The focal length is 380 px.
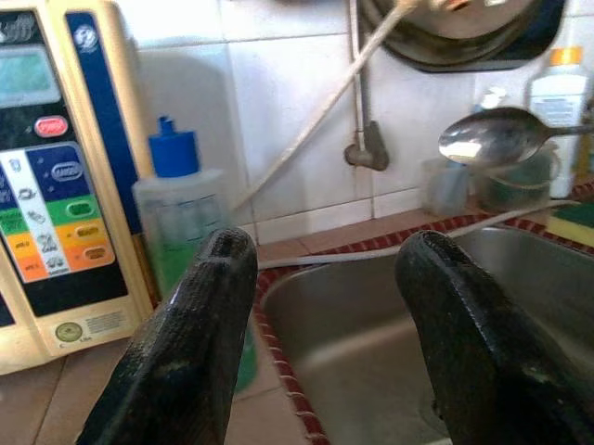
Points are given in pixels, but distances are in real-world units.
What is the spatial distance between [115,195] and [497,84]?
59.2 cm

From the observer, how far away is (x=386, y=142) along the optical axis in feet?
1.836

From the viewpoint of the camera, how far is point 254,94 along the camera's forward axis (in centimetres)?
47.1

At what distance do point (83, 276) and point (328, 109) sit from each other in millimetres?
333

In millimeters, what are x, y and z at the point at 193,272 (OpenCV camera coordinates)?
(-22, 11, 79)

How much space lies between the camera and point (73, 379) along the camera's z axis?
0.315 metres

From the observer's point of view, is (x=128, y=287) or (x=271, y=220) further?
(x=271, y=220)

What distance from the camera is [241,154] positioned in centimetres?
48.8

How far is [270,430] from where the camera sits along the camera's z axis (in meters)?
0.257

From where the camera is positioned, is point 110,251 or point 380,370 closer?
point 110,251

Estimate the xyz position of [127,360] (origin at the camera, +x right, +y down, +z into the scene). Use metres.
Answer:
(-0.028, 0.023, 0.061)

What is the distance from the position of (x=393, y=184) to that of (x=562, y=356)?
0.543m

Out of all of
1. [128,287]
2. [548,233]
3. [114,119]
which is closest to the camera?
[114,119]

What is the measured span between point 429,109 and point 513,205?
0.612ft

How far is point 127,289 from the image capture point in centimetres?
30.4

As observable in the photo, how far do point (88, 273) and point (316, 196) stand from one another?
0.327m

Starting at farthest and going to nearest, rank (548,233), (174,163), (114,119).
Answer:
(548,233) → (114,119) → (174,163)

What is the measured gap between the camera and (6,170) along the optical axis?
0.817 feet

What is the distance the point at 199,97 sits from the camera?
0.450 m

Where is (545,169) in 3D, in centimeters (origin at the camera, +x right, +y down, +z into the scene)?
(35.6, -7.2, 54.3)

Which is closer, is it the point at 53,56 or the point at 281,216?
the point at 53,56

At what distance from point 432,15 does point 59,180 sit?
0.441 meters

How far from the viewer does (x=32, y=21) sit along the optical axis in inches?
9.07
